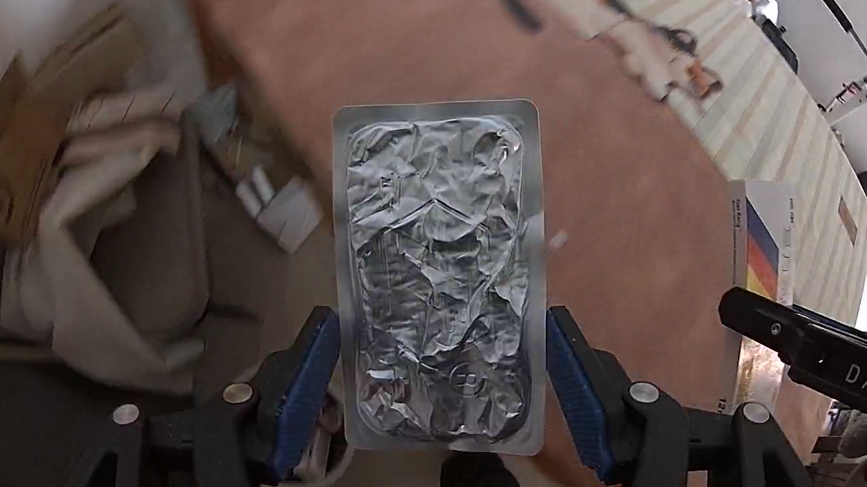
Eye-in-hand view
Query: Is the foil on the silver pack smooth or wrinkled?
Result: The foil is wrinkled.
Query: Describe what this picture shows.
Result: A gripper with blue-padded fingers holds a silver foil-backed pack above a cluttered area with a brown surface, a striped cloth, and a box with coloured stripes.
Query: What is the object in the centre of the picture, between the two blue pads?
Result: A silver foil-backed pack
